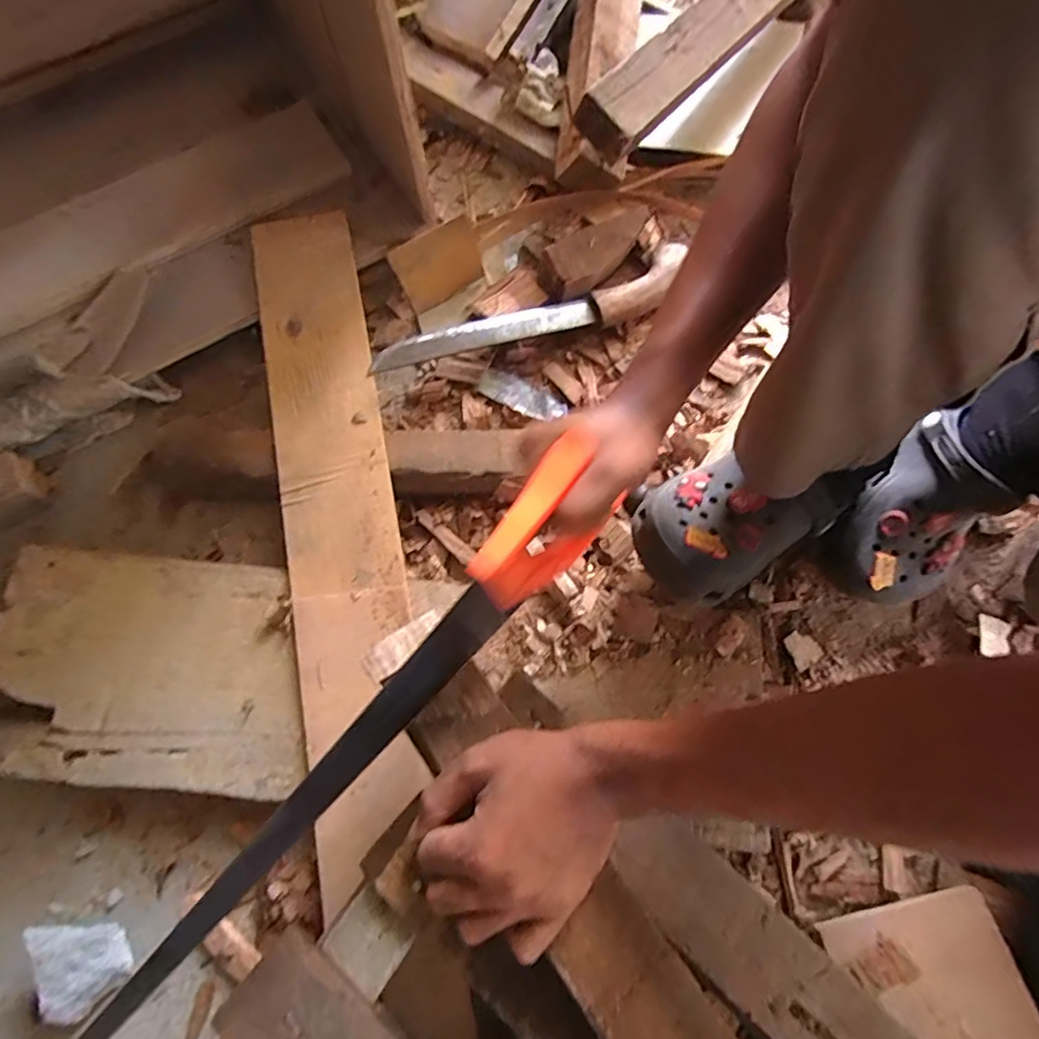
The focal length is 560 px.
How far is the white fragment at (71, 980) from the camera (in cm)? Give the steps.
Opposite edges: (29, 963), (134, 963)
Physical size ≈ 8.0 cm
Size in pixels = 134 − 29 = 105 px
Distance = focal length × physical size ÷ size in pixels = 560 × 8.0 ÷ 105 = 42.7 cm
